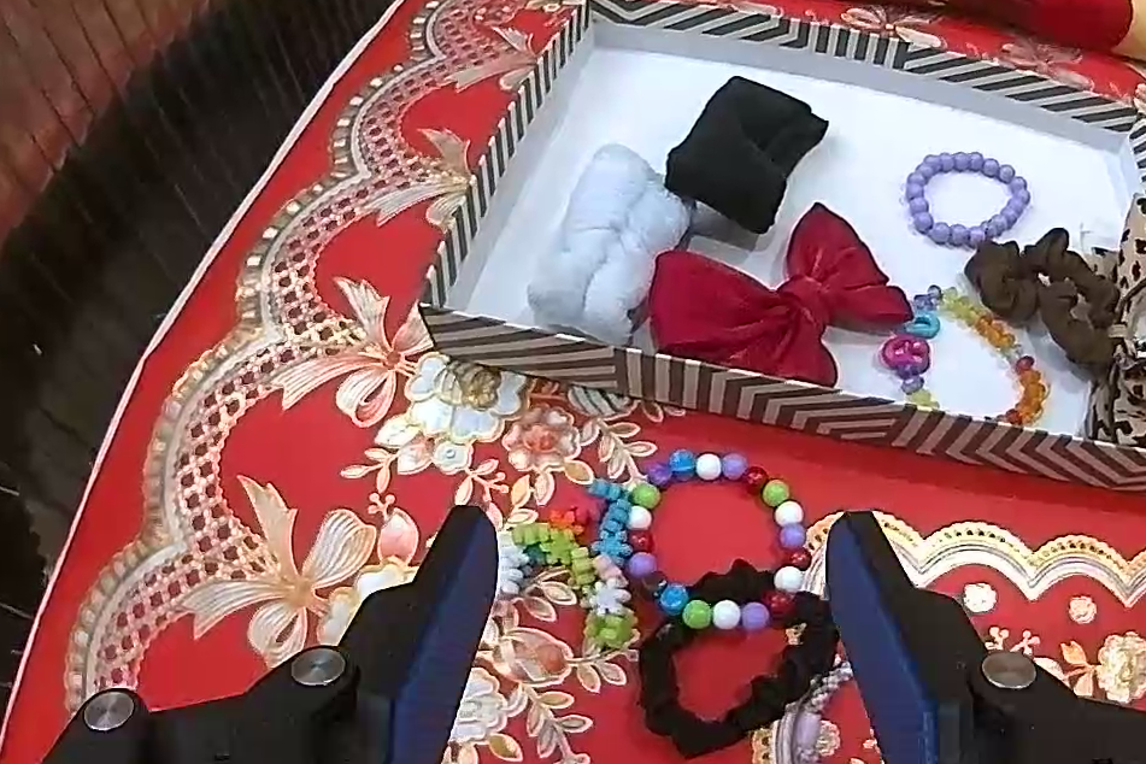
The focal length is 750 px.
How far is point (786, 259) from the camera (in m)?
0.306
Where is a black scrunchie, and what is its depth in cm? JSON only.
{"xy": [729, 679], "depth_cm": 23.1}
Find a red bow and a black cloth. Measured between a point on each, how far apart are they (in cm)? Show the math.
Red bow: at (765, 305), depth ≈ 28.5 cm
Black cloth: at (747, 148), depth ≈ 29.9 cm
Gap across the image ≈ 6.6 cm
Depth gap = 29.9 - 28.5 = 1.4 cm
Straight-line distance = sqrt(gap across the image^2 + depth gap^2) = sqrt(6.6^2 + 1.4^2) = 6.7 cm
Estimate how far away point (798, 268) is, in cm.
30.1
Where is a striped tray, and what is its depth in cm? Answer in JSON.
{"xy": [789, 398], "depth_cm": 25.4}
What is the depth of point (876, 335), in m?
0.300
